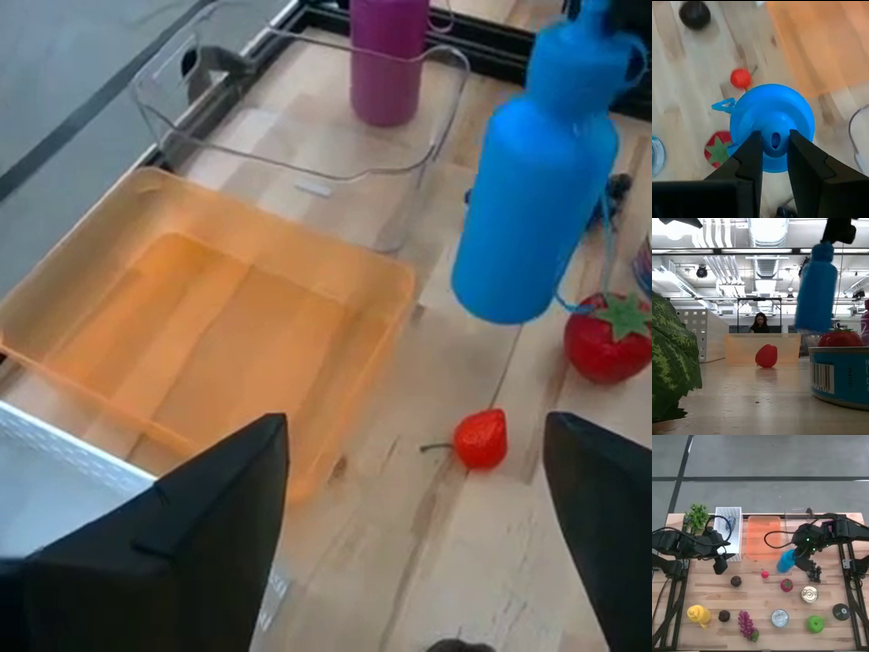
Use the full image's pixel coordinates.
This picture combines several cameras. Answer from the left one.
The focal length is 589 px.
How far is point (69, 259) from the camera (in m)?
0.456
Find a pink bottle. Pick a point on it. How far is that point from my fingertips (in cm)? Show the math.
Where the fingertips would meet: pixel (421, 433), depth ≈ 11.0 cm
Pink bottle: pixel (392, 47), depth ≈ 53.3 cm
Forward = object depth − fingertip depth = 53.3 − 11.0 = 42.3 cm
Right of the fingertips ≈ 1.3 cm
Down from the fingertips ≈ -27.8 cm
Distance = √(forward² + right² + down²) = √(42.3² + 1.3² + (-27.8)²) = 50.6 cm
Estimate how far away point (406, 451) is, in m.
0.423
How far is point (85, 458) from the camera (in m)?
0.327
